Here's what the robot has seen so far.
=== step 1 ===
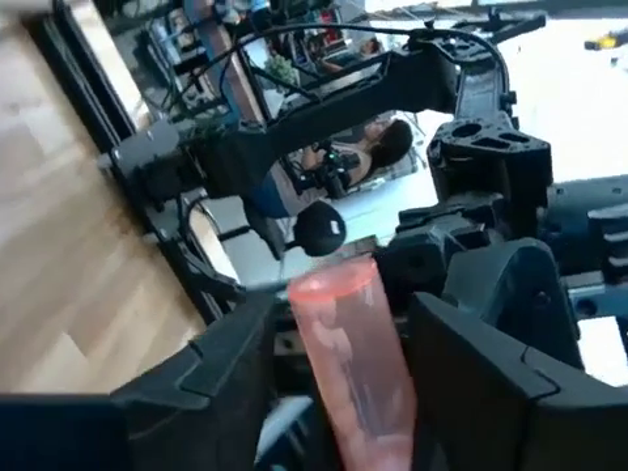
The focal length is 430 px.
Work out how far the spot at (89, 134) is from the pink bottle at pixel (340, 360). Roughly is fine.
0.49m.
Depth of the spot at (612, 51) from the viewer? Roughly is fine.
3.16m.
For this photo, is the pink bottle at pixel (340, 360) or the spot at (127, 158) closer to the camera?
The pink bottle at pixel (340, 360).
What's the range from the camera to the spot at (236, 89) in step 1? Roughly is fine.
1.46m.
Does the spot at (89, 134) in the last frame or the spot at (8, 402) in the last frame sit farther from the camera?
The spot at (89, 134) in the last frame.
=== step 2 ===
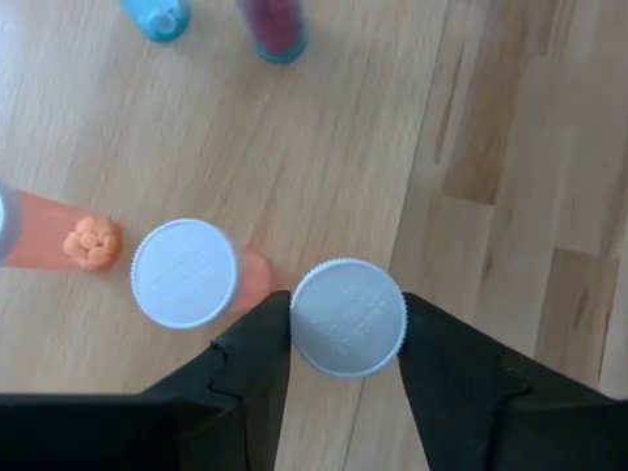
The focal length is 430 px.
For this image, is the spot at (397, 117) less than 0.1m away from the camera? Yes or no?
No.
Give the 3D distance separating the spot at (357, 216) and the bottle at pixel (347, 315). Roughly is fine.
0.07m.
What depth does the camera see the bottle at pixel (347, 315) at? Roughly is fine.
0.10m.
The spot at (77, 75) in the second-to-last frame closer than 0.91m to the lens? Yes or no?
Yes.
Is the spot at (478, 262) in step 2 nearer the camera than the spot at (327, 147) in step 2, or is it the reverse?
The spot at (327, 147) in step 2.
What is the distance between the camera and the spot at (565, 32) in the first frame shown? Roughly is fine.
3.31m.
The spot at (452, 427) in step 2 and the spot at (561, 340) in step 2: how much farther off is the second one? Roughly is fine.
0.21m.
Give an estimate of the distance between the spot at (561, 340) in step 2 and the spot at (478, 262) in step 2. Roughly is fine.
0.07m.
